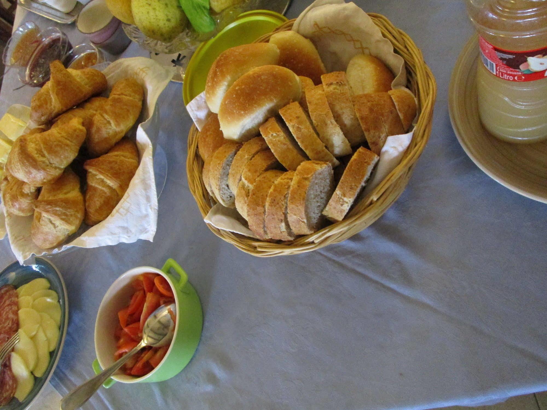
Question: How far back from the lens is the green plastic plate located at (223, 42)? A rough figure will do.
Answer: 30 in

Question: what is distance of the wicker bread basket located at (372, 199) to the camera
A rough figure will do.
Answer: 19 in

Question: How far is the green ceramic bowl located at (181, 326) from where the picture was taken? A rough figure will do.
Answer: 23 in

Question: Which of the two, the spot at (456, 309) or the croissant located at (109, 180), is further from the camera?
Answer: the croissant located at (109, 180)

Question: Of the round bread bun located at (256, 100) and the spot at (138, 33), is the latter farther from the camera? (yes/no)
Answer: yes

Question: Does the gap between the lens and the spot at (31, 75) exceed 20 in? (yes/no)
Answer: yes

